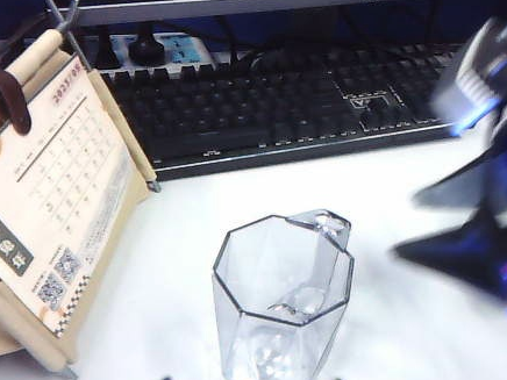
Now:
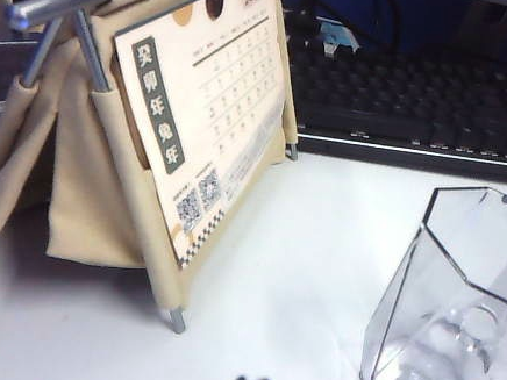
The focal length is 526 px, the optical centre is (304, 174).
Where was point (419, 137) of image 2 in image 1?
[264, 140]
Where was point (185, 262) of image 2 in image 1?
[60, 331]
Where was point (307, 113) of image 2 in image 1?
[159, 149]
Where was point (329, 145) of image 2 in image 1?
[186, 170]
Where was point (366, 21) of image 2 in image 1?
[210, 27]
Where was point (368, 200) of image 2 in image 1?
[227, 210]
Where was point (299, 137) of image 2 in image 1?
[156, 172]
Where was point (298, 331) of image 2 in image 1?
[172, 349]
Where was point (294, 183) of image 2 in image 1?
[160, 214]
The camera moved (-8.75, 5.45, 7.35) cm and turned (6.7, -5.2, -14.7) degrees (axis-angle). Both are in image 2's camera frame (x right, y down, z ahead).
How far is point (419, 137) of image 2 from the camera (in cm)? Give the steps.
Match in image 1: (264, 140)
Lens distortion: small
With the camera's turn undone = (264, 140) rotated by (-6.7, 5.2, 14.7) degrees = (313, 198)
Shift in x = 313 - 419 = -106 px
Pixels from centre = 313 - 304 = 9 px
Depth = (focal length * move right - pixels from centre * move ahead) / shift = (526 * (-8.75) - 9 * 7.35) / (-106) = (-4602.5 - 66.15) / (-106) = -4668.65 / (-106) = 44.0 cm
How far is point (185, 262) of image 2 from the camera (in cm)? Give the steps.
Match in image 1: (60, 331)
Lens distortion: small
With the camera's turn undone = (60, 331) rotated by (-6.7, 5.2, 14.7) degrees = (69, 330)
Shift in x = 69 - 185 = -116 px
Pixels from centre = 69 - 304 = -235 px
Depth = (focal length * move right - pixels from centre * move ahead) / shift = (526 * (-8.75) - (-235) * 7.35) / (-116) = (-4602.5 - (-1727.25)) / (-116) = -2875.25 / (-116) = 24.8 cm
